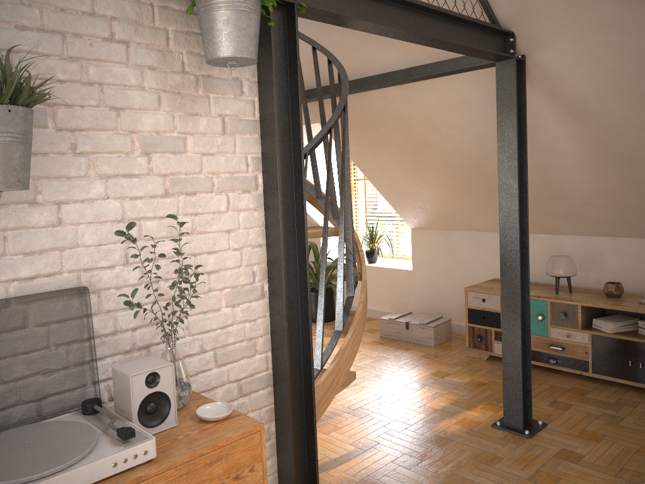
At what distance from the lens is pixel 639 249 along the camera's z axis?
4.54m

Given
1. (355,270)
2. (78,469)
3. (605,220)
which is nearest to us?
(78,469)

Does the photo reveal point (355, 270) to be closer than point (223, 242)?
No

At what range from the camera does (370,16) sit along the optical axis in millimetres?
2545

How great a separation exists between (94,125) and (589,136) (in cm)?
330

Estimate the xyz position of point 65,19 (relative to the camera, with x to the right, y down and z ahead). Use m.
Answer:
(-0.76, -0.59, 1.66)

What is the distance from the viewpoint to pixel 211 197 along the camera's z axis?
6.64 ft

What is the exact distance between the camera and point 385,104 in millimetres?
4513

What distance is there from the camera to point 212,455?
151 cm

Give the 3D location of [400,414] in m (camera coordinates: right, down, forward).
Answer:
(0.55, 1.38, 3.91)

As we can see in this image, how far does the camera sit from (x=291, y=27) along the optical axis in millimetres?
2180

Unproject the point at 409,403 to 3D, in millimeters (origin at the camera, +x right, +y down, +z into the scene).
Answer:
(642, 1359, 4109)

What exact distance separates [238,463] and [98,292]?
2.21 ft

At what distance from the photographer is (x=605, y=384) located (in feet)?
14.1

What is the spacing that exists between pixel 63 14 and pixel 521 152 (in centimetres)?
278

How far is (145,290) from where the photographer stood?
1853 mm

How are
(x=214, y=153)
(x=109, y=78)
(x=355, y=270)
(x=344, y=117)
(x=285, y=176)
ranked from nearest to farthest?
(x=109, y=78) < (x=214, y=153) < (x=285, y=176) < (x=344, y=117) < (x=355, y=270)

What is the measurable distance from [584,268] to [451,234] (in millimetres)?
1359

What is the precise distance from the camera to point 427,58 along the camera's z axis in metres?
3.87

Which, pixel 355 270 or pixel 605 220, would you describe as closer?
pixel 355 270

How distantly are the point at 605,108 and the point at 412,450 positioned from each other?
2462 mm

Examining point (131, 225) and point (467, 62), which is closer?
point (131, 225)

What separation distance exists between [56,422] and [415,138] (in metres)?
3.75
